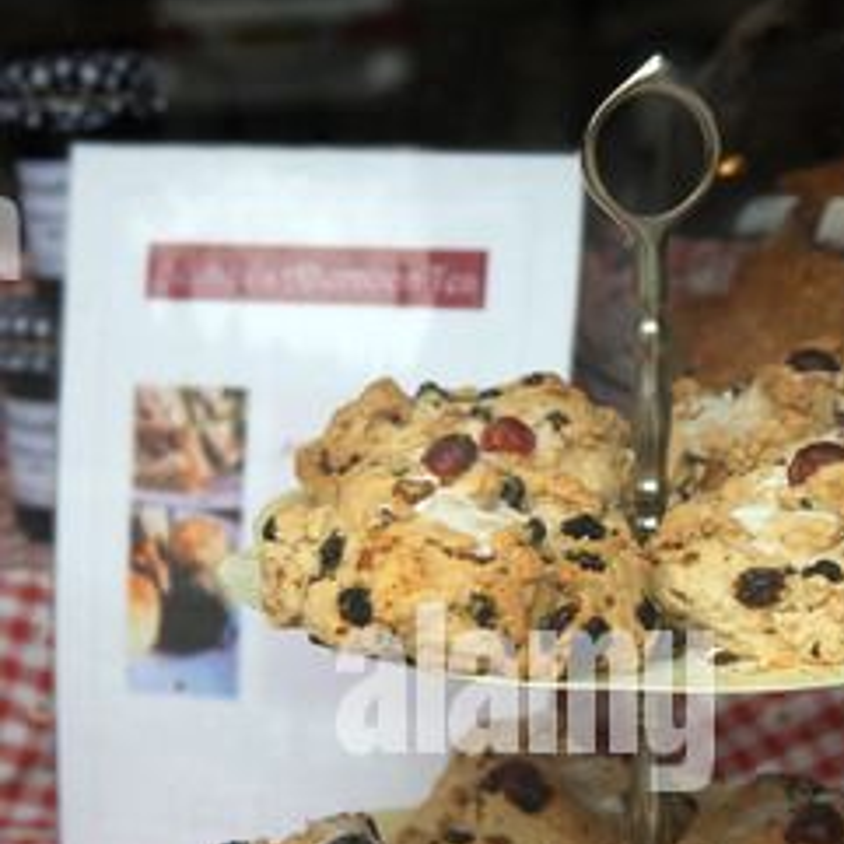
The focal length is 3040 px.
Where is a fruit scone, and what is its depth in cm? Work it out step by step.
Position in the image: (460, 527)
Edges: (260, 544), (625, 516)
Size in pixels = sqrt((625 - 260)**2 + (544 - 516)**2) = 366 px
Actual size ~ 11.4 cm
Depth = focal length * actual size / size in pixels = 3040 * 11.4 / 366 = 94.7 cm
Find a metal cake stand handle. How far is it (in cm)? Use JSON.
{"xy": [649, 513], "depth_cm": 98.5}
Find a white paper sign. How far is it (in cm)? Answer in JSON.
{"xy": [218, 439], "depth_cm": 121.2}
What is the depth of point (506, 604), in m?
0.922
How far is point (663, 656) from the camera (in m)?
0.940
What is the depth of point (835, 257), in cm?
117.4
